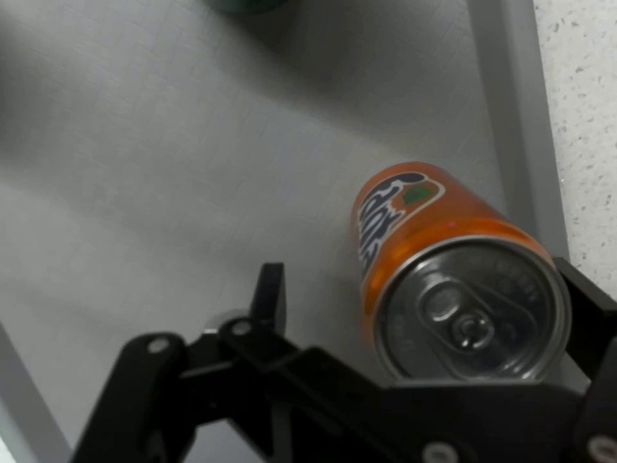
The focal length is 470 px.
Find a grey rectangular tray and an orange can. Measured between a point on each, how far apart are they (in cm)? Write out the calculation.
Grey rectangular tray: at (152, 142), depth ≈ 21.7 cm
Orange can: at (465, 299), depth ≈ 12.8 cm
Gap across the image ≈ 13.2 cm
Depth gap = 21.7 − 12.8 = 8.9 cm
Straight-line distance = √(gap across the image² + depth gap²) = √(13.2² + 8.9²) = 15.9 cm
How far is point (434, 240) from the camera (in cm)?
12.6
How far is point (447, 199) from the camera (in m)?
0.149
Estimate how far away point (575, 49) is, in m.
0.204
